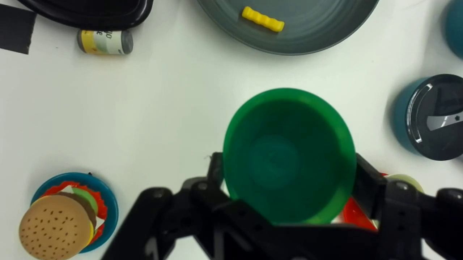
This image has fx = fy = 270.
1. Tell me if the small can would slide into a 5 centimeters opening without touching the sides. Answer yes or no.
Yes
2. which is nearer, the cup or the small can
The cup
